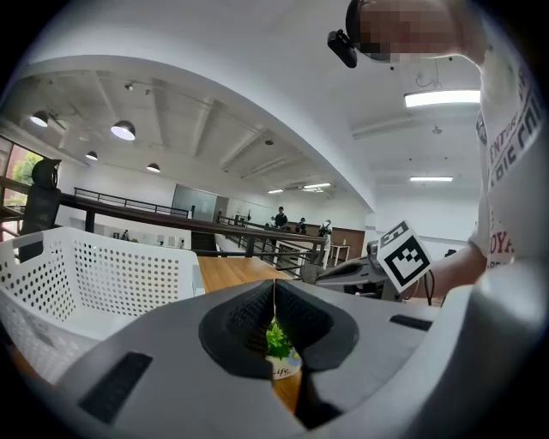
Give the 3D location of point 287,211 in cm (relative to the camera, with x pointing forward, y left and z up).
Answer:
(644.2, -72.1, 34.1)

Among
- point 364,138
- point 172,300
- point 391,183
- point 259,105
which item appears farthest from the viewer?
point 391,183

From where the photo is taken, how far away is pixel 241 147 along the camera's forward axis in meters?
4.083

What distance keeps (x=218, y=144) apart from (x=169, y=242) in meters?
4.283

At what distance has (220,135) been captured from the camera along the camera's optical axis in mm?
3767

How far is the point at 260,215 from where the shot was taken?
6.271 m

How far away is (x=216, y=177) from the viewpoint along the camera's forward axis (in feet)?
19.040

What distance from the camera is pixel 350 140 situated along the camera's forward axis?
245.8 centimetres

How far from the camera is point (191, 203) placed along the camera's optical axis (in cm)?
544.5

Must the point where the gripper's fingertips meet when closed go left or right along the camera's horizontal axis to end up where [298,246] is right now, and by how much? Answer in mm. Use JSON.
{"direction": "right", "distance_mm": 488}

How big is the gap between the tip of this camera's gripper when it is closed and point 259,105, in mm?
1454

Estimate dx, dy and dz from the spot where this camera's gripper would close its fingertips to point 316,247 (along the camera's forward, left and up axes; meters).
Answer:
(1.877, -0.674, -0.415)

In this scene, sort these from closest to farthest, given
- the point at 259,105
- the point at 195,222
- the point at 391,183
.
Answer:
the point at 195,222 → the point at 259,105 → the point at 391,183

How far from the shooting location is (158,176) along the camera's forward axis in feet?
14.637

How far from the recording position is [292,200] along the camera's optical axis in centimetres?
638.4

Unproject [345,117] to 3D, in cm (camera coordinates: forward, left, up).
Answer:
(215.9, -154.7, 218.4)

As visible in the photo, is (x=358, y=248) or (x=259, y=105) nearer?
(x=259, y=105)

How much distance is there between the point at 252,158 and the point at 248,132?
1.326 metres

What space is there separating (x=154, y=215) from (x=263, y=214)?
18.569ft

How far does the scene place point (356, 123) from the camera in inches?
87.63

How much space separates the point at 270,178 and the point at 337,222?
12.078ft

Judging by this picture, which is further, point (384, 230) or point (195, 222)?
point (384, 230)

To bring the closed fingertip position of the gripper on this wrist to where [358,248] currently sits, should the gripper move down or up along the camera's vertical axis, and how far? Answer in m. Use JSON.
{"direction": "down", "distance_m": 1.122}

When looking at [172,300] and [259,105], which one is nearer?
[172,300]

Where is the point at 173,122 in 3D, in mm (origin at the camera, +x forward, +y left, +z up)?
(2960, 3193, 3085)

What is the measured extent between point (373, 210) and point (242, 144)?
5.023 meters

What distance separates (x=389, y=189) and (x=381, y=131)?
8.850ft
